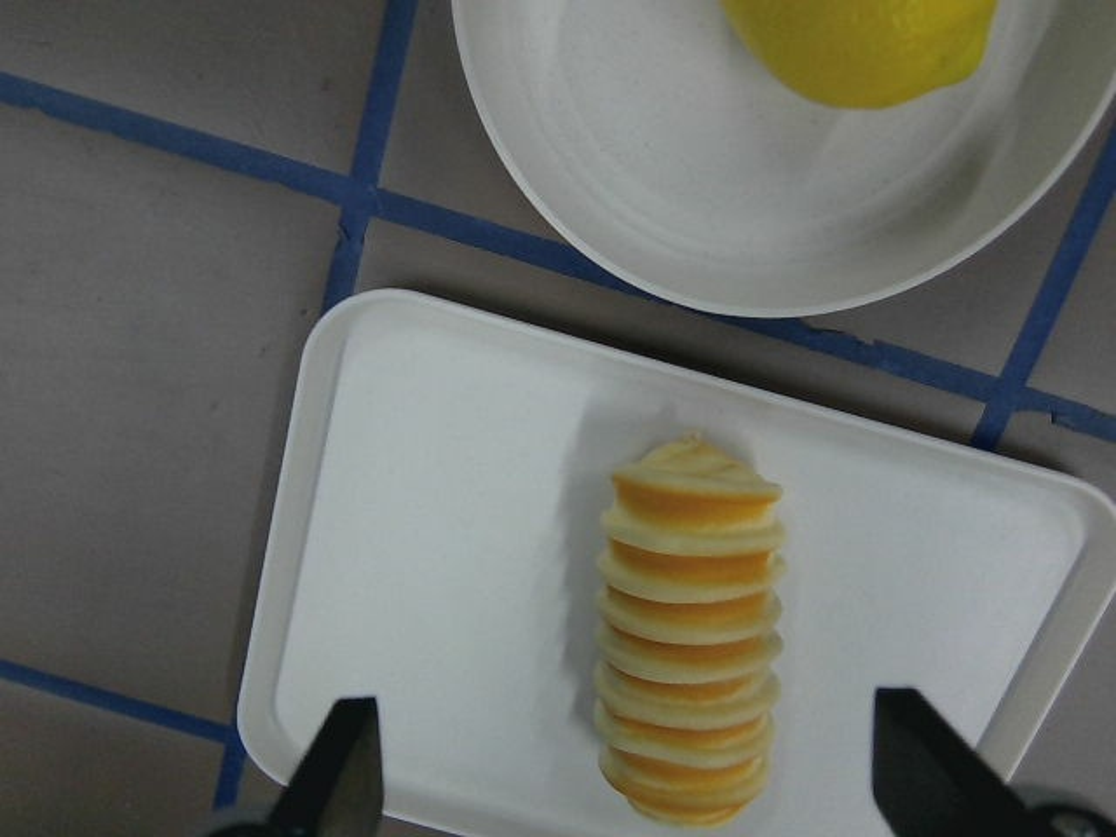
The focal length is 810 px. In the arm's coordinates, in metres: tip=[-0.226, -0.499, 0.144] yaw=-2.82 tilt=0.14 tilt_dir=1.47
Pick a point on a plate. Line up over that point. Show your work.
Plate: at (729, 196)
Going straight down, the gripper lands at: (616, 500)
Offset right in the image ≈ 0.039 m
Offset up in the image ≈ 0.100 m
Image right, in the arm's axes = (cos(yaw), sin(yaw)) = (cos(-2.82), sin(-2.82)) = (-0.949, -0.316)
Image up, in the arm's axes = (-sin(yaw), cos(yaw)) = (0.316, -0.949)
Move = offset right × image right + offset up × image up = 0.039 × (-0.949, -0.316) + 0.100 × (0.316, -0.949) = (-0.005, -0.107) m
Goal = tip + move = (-0.226, -0.499) + (-0.005, -0.107) = (-0.231, -0.606) m
Length of the move = √((-0.005)² + (-0.107)²) = 0.107 m
Lined up already (within 0.02 m)? 0.107 ≥ 0.02, so no
